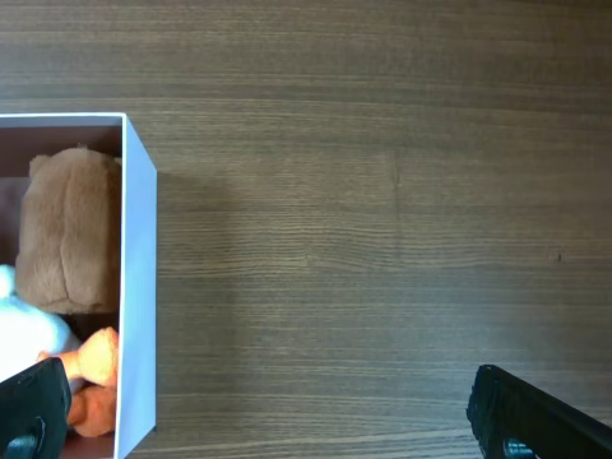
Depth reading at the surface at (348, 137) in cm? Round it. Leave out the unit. 35
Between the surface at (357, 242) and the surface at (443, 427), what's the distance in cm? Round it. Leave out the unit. 15
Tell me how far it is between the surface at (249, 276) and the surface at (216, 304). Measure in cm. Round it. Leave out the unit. 3
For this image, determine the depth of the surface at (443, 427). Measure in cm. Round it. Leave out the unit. 31
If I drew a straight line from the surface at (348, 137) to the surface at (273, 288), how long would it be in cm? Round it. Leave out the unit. 14
